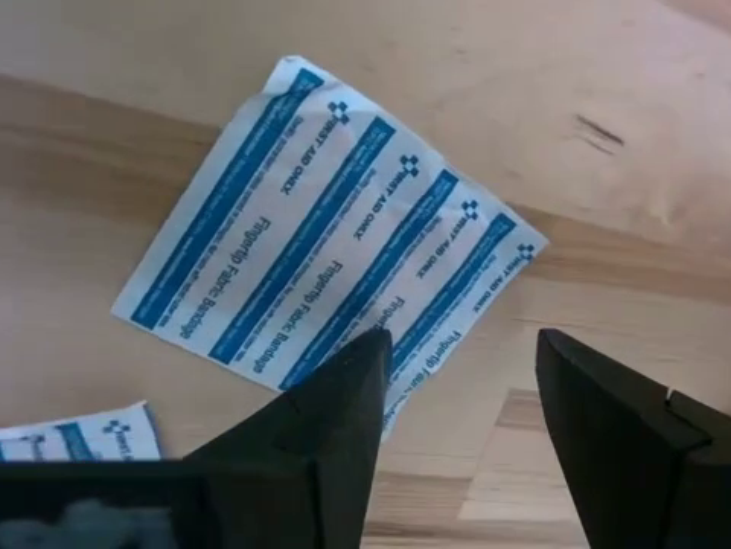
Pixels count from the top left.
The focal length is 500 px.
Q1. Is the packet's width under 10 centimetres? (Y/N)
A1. Y

